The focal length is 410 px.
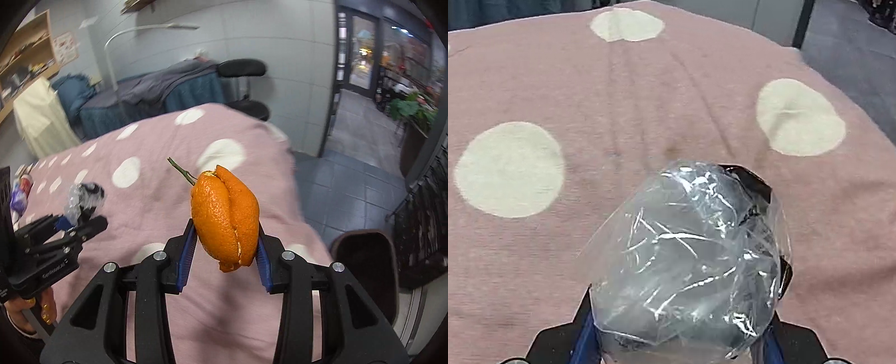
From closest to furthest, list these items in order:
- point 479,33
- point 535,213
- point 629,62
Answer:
point 535,213 < point 629,62 < point 479,33

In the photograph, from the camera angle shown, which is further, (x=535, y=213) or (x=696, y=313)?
(x=535, y=213)

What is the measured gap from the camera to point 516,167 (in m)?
0.233

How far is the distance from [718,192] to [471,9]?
791 millimetres

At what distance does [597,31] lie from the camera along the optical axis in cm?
33.3

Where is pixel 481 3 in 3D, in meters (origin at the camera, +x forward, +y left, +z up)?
(0.702, 0.386, 0.361)

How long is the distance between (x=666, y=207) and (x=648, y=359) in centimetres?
3.6

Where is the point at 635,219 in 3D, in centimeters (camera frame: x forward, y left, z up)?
(9.6, 0.9, -0.9)

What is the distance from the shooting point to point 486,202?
0.700ft

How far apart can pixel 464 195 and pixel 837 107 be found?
0.261 meters

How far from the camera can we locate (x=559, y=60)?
0.994 ft

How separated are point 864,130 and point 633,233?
0.781 feet

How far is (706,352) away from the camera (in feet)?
0.269

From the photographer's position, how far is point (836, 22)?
309.2cm

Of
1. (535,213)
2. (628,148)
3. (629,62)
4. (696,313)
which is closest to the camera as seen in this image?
(696,313)

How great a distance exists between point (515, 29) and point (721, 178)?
32.7cm

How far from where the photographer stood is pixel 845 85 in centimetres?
220.6

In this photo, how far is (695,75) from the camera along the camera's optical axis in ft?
0.956

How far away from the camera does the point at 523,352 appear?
0.546 feet

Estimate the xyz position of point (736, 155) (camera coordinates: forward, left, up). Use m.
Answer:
(0.253, -0.041, 0.017)

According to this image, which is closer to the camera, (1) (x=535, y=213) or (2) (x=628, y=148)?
(1) (x=535, y=213)

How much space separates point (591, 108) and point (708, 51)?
112 millimetres
